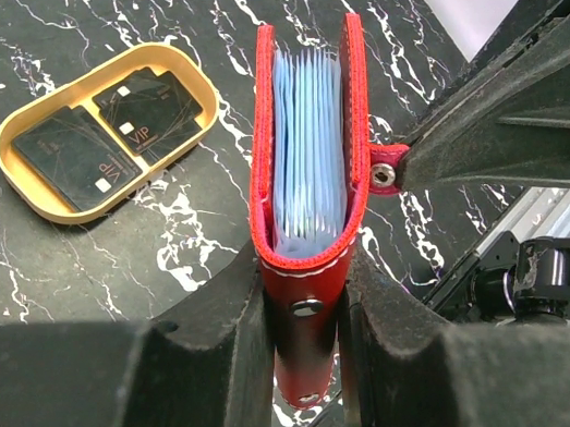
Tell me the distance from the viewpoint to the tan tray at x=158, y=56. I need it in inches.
18.1 inches.

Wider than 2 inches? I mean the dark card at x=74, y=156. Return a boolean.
True

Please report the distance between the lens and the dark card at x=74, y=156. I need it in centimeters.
40.1 centimeters.

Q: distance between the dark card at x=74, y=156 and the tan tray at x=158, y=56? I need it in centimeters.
12.8 centimeters.

